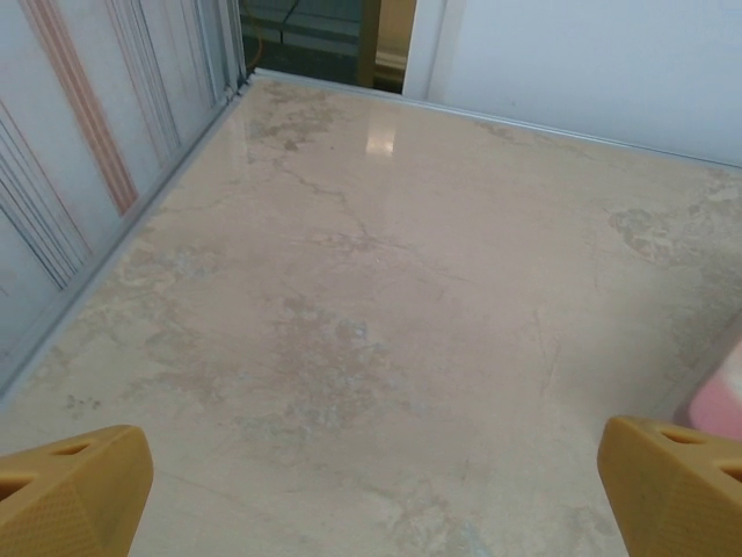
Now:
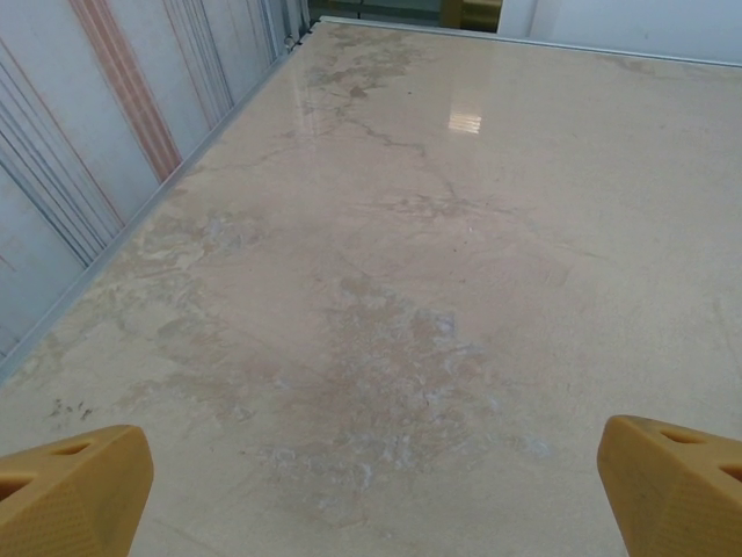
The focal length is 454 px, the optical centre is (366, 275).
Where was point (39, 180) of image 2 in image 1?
[30, 221]
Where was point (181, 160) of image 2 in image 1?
[137, 197]
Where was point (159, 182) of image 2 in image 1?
[120, 217]
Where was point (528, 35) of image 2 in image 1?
[426, 98]
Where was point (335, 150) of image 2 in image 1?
[275, 195]
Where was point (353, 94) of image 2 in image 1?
[286, 147]
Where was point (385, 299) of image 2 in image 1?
[317, 313]
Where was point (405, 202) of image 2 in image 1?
[330, 239]
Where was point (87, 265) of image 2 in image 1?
[62, 287]
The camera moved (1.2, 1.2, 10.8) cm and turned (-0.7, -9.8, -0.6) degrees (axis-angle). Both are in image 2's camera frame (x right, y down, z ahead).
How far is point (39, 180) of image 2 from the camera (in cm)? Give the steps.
Match in image 1: (30, 221)
Lens distortion: small
With the camera's turn undone = (30, 221) rotated by (0.7, 9.8, 0.6) degrees = (138, 218)
Shift in x = 138 - 39 = 99 px
Pixels from centre = 138 - 366 = -228 px
Depth = (focal length · move right - pixels from centre · move ahead) / shift = (454 · 1.2 - (-228) · 10.8) / 99 = (544.8 - (-2462.4)) / 99 = 3007.2 / 99 = 30.4 cm
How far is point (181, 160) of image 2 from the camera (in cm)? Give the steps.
Match in image 1: (137, 197)
Lens distortion: small
With the camera's turn undone = (137, 197) rotated by (0.7, 9.8, 0.6) degrees = (228, 195)
Shift in x = 228 - 181 = 47 px
Pixels from centre = 228 - 366 = -138 px
Depth = (focal length · move right - pixels from centre · move ahead) / shift = (454 · 1.2 - (-138) · 10.8) / 47 = (544.8 - (-1490.4)) / 47 = 2035.2 / 47 = 43.3 cm
